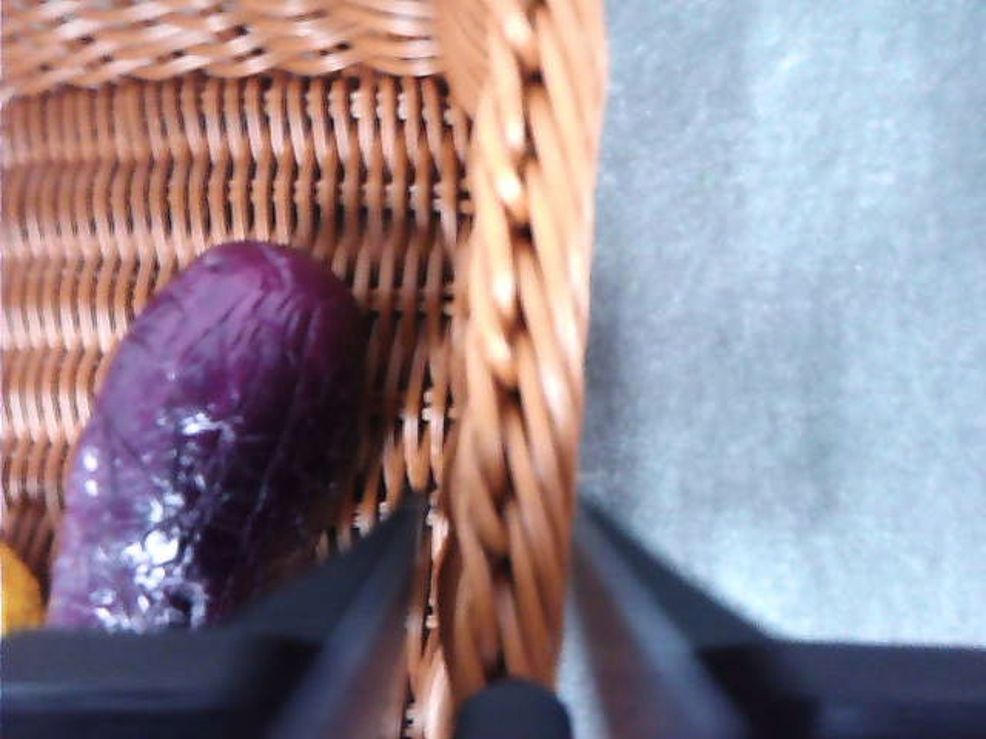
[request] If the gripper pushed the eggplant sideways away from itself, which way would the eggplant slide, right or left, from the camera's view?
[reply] left
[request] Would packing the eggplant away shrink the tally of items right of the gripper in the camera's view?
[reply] no
